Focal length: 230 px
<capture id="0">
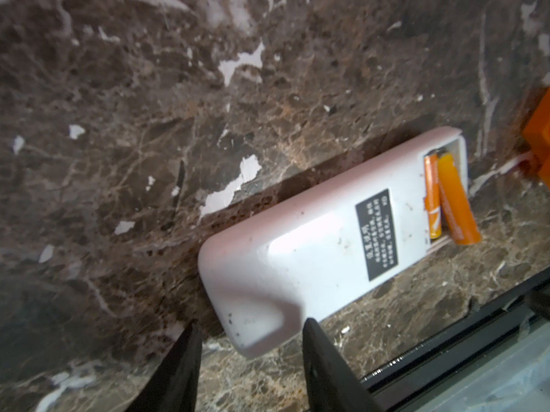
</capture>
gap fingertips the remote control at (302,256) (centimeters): 3.7
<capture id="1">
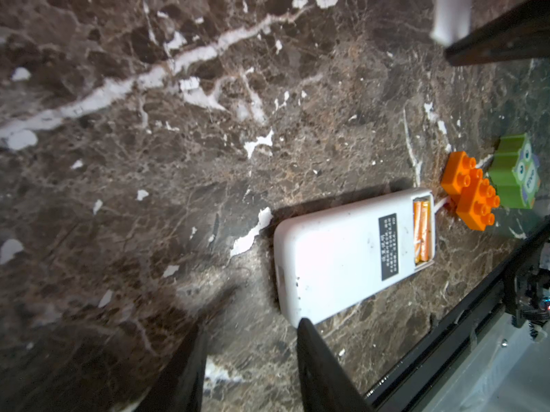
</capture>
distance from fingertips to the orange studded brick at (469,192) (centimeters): 21.6
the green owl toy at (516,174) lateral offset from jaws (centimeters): right: 26.5
